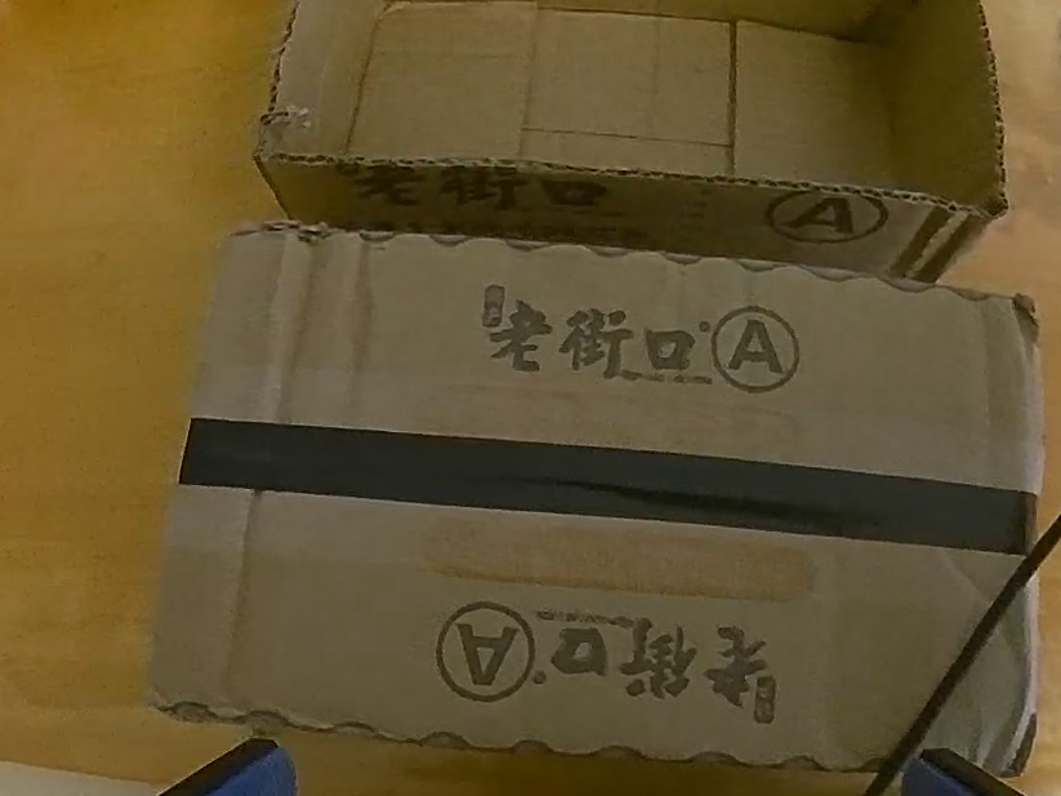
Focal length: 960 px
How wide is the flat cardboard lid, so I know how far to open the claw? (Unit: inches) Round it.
about 5 inches
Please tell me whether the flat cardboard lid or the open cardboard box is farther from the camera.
the open cardboard box
